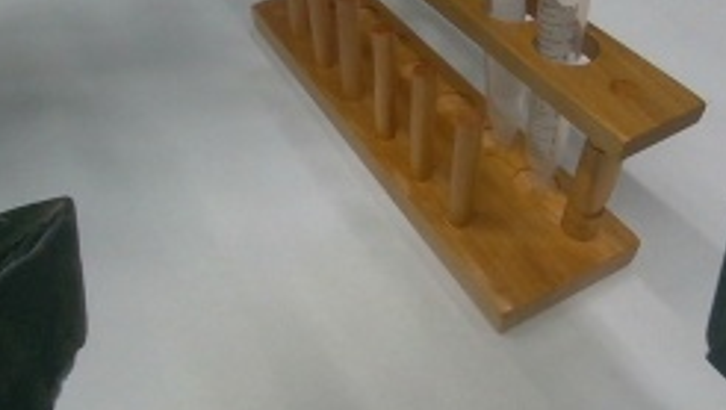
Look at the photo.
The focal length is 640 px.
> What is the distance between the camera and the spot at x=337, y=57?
About 0.333 m.
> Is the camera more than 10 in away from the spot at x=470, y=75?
Yes
